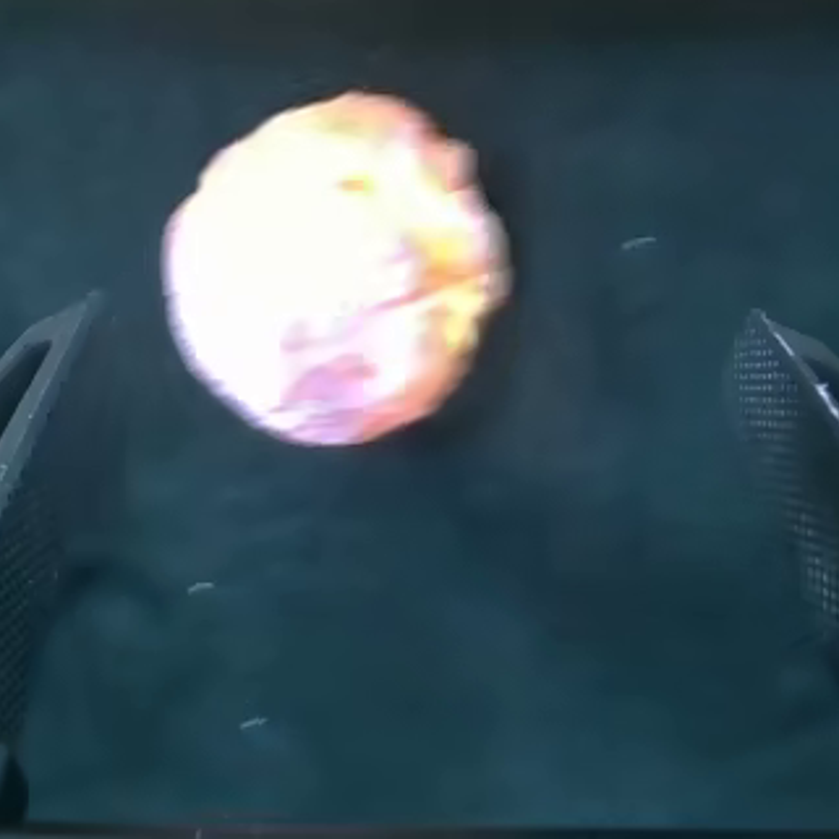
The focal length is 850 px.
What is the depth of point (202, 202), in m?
0.182
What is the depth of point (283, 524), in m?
0.245
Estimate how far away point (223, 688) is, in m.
0.261
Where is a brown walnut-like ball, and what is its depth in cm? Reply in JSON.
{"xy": [338, 265], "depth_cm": 16.8}
